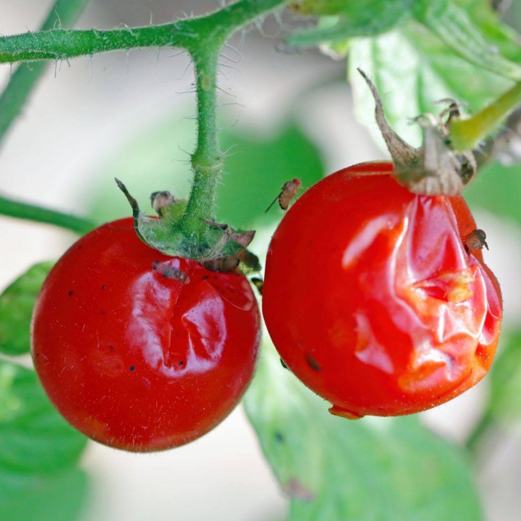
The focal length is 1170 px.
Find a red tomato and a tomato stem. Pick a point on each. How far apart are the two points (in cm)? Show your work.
Red tomato: pixel (379, 296), depth ≈ 10.6 cm
Tomato stem: pixel (204, 145), depth ≈ 11.9 cm
Offset across the image ≈ 2.2 cm
Depth offset = 11.9 − 10.6 = 1.3 cm
Straight-line distance = √(offset across the image² + depth offset²) = √(2.2² + 1.3²) = 2.6 cm
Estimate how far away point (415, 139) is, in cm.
15.5
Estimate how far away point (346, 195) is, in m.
0.110
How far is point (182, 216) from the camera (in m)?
0.122
